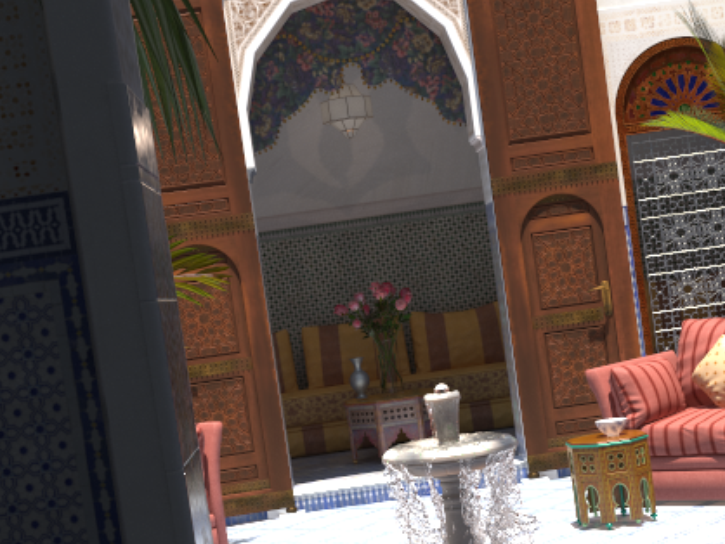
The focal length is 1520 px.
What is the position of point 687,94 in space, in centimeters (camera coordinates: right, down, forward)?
(148, -80, 703)

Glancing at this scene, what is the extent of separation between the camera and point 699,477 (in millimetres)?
5703

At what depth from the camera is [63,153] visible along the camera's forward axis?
232 centimetres

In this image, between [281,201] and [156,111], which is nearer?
[156,111]

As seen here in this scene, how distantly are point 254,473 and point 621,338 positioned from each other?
178 centimetres

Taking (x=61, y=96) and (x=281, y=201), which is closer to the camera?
(x=61, y=96)

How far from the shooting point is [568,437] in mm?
6907

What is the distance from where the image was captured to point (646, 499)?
5.64 metres

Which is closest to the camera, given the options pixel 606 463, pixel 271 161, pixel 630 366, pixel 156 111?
pixel 606 463

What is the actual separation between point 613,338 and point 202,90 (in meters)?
4.47

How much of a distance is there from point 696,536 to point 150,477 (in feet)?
11.4

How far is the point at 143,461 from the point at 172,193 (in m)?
4.88

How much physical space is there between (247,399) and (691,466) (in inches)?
82.8

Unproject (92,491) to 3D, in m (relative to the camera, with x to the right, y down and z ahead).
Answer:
(-0.41, 0.34, 2.30)

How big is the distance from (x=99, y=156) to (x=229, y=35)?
197 inches

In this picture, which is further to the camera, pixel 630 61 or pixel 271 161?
pixel 271 161

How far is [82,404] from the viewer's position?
90.7 inches

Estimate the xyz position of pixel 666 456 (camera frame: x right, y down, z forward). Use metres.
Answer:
(1.17, 0.71, 5.80)

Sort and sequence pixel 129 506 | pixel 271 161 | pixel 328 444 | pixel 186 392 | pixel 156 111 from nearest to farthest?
pixel 129 506 < pixel 186 392 < pixel 156 111 < pixel 328 444 < pixel 271 161

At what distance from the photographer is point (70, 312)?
2.30 m

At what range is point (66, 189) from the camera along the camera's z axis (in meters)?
2.31

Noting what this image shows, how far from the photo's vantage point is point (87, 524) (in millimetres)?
2301

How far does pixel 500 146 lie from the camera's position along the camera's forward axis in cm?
691
